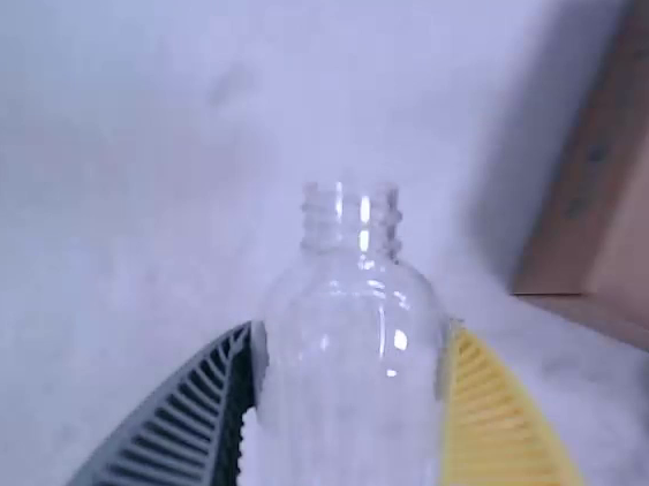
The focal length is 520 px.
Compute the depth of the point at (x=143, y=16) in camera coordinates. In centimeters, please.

21.3

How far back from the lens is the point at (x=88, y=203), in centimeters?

20.3

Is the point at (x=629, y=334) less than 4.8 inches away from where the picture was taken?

No

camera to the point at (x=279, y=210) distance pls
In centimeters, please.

21.6

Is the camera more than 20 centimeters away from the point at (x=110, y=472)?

No

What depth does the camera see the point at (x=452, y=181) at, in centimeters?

23.1

